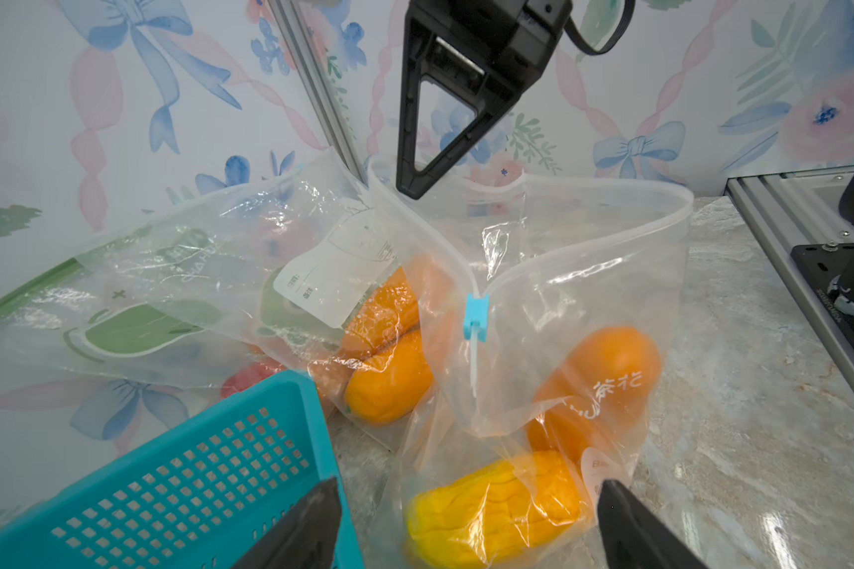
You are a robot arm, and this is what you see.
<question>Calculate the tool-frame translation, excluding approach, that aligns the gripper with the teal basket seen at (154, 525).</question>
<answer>left: 27.4 cm, down: 20.3 cm</answer>
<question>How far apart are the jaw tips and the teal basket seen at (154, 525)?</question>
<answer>36.0 cm</answer>
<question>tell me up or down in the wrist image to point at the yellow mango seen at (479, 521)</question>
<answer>down</answer>
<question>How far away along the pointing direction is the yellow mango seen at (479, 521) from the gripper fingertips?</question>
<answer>6.8 cm</answer>
